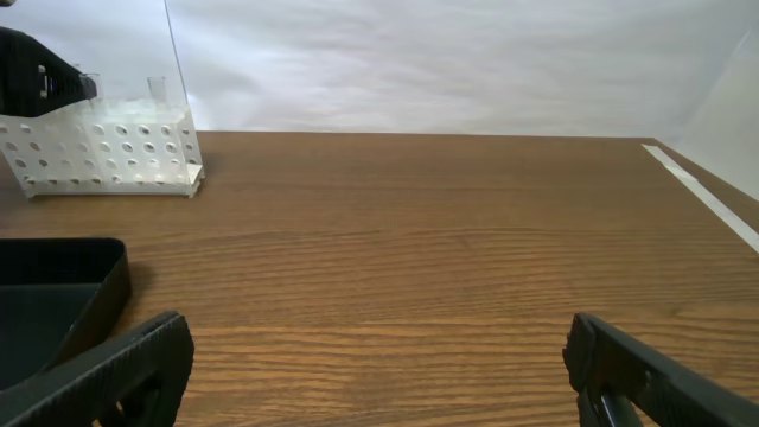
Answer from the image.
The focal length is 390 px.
How far ahead along the tool axis is the black tray at (64, 274) from the TCP (mm)? Reply in plain English.
Answer: Close to 149 millimetres.
sideways move needed to align with the black tray at (64, 274) (mm)? Reply in plain English.
Answer: Just about 266 millimetres left.
